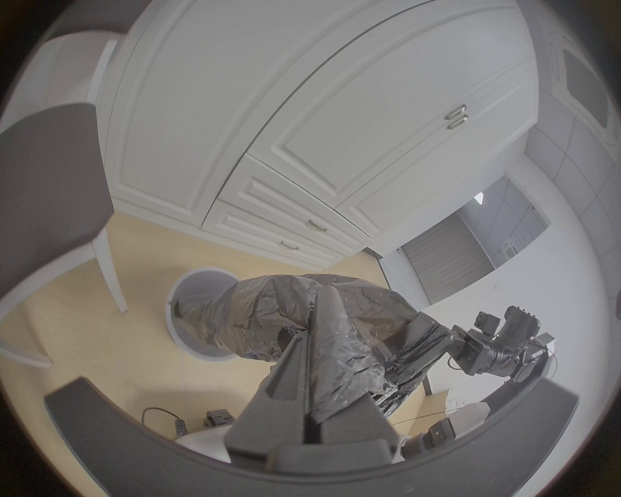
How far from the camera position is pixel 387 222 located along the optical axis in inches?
32.67

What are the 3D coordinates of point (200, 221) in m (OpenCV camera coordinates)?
(-0.417, -0.106, 0.566)

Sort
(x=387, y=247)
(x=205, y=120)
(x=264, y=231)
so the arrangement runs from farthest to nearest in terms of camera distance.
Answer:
(x=387, y=247) > (x=264, y=231) > (x=205, y=120)

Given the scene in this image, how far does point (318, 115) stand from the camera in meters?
0.36

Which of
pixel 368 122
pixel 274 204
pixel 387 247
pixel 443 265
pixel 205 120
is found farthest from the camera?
pixel 443 265

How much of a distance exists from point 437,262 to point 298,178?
5.85 metres

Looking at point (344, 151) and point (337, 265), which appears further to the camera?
point (337, 265)

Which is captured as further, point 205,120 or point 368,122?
point 368,122

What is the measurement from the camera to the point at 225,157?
402mm

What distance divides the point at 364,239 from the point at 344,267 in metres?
0.69

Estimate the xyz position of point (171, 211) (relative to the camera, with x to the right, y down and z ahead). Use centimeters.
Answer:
(-49.4, -13.6, 48.9)

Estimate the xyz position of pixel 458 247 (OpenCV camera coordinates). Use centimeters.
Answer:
(471.3, -4.3, 417.9)

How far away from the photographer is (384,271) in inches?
99.30

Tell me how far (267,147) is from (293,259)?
0.63 m

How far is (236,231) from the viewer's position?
2.166 ft

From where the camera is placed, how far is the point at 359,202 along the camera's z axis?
0.67 metres

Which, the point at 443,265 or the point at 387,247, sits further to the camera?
the point at 443,265

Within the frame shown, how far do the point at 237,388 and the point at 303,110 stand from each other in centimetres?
86.2

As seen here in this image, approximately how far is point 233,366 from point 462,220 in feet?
21.31

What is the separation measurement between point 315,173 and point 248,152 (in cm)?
21.9

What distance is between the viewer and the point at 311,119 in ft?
1.21

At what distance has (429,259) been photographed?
15.385 feet

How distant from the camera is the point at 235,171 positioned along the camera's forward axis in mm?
438
